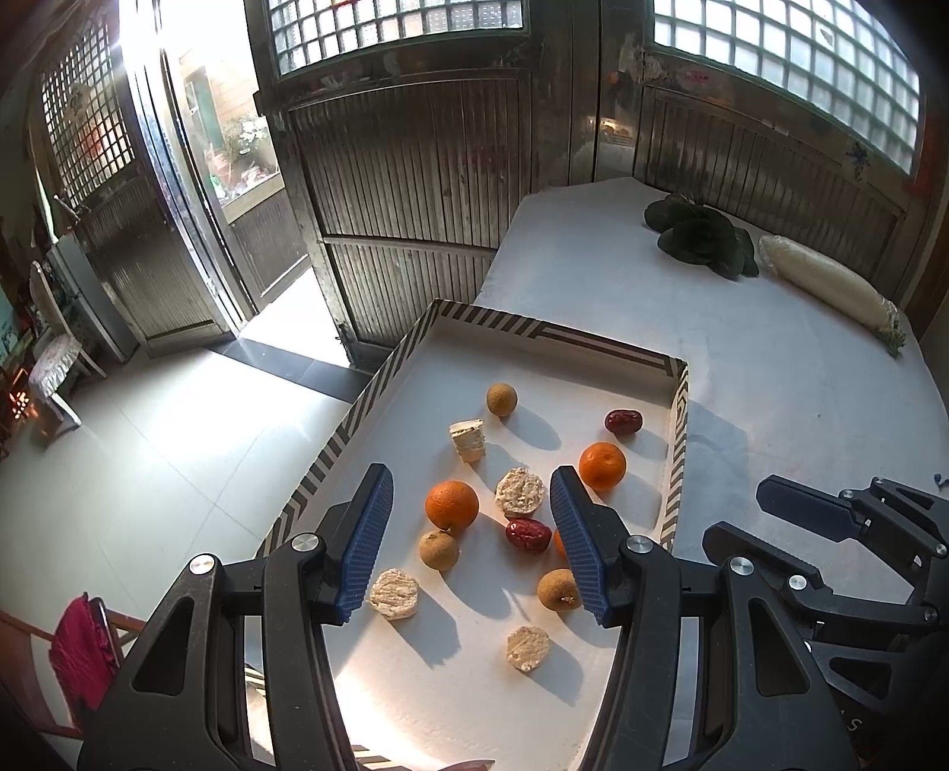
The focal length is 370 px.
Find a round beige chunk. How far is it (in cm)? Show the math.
Pixel: (519, 493)
Edge pixels: (501, 511), (537, 475)
Apparent span = √((537 − 501)² + (511 − 475)²) = 51 px
True span ≈ 3.1 cm
Depth = focal length × true span ÷ apparent span = 370 × 3.1 ÷ 51 = 22.5 cm
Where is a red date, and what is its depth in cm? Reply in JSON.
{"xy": [528, 534], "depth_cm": 20.1}
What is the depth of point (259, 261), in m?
1.617
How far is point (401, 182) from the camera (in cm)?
74.7
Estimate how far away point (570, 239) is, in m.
0.443
